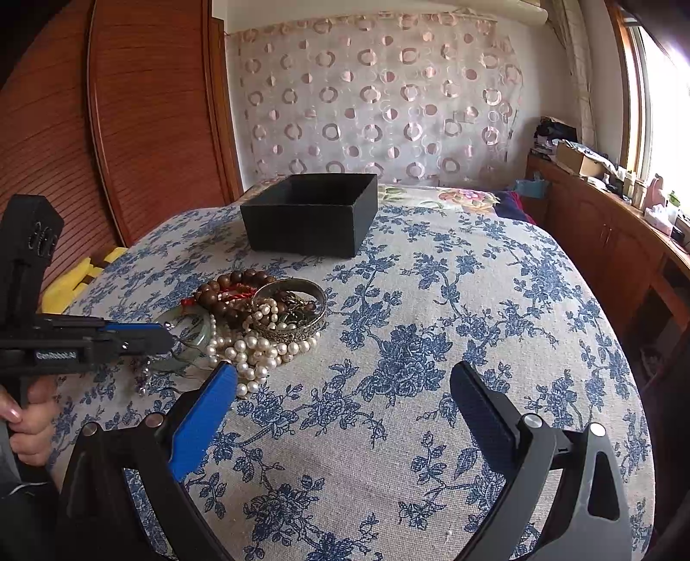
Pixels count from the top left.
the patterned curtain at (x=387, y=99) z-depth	1.597 m.
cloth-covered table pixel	(x=474, y=324)
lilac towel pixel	No lilac towel in this image.
